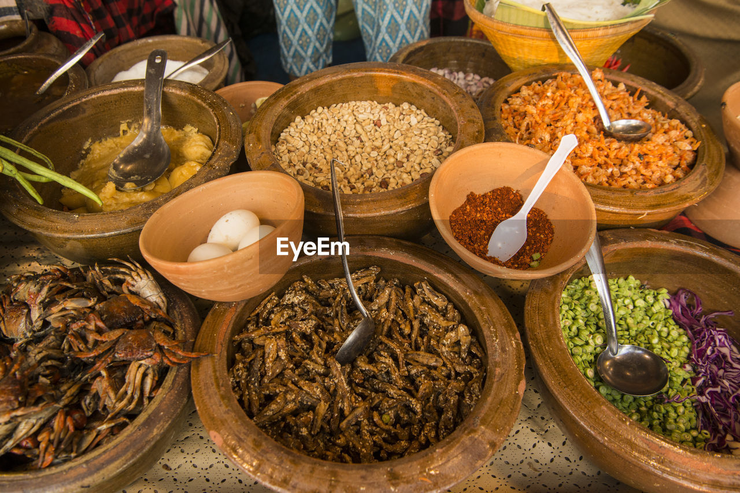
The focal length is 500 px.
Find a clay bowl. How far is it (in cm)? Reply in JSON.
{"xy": [625, 198], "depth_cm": 54.3}
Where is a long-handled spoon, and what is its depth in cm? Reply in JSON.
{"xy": [367, 319], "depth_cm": 49.3}
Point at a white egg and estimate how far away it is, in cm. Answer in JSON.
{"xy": [233, 227], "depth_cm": 49.3}
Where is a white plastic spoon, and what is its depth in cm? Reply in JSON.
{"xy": [518, 222], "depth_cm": 51.5}
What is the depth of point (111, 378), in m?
0.450
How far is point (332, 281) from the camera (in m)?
0.543
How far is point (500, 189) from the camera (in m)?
0.557
